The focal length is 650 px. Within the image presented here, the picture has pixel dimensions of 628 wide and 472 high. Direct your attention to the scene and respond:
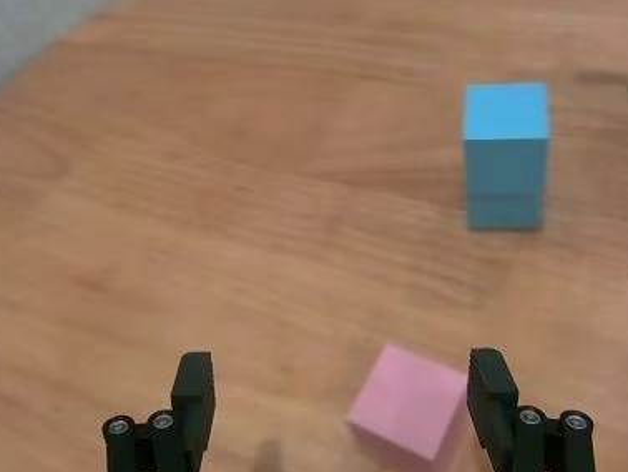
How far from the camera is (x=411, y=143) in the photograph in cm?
32.3

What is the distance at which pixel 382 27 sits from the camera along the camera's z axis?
1.270 feet

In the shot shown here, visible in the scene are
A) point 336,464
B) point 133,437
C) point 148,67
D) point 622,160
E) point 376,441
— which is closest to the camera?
point 133,437

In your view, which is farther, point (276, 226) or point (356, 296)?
point (276, 226)

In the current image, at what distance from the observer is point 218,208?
32.4 cm

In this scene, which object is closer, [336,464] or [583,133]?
[336,464]

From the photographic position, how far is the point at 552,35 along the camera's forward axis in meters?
0.350

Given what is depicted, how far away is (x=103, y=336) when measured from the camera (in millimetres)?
291

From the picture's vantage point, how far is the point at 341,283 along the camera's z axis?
28.1cm

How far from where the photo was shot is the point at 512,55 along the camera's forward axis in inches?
13.64

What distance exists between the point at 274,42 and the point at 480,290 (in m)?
0.217

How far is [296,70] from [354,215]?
4.69 inches

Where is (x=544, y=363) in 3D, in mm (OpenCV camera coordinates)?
(84, 46, 242)

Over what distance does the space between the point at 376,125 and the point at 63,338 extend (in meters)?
0.183

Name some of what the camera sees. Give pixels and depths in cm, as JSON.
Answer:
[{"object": "pink block", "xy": [407, 403], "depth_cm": 21.2}]

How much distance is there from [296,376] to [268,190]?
103 millimetres

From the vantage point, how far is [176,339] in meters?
0.281

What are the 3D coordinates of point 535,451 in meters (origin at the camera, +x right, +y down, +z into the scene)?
(0.045, 0.044, 0.137)
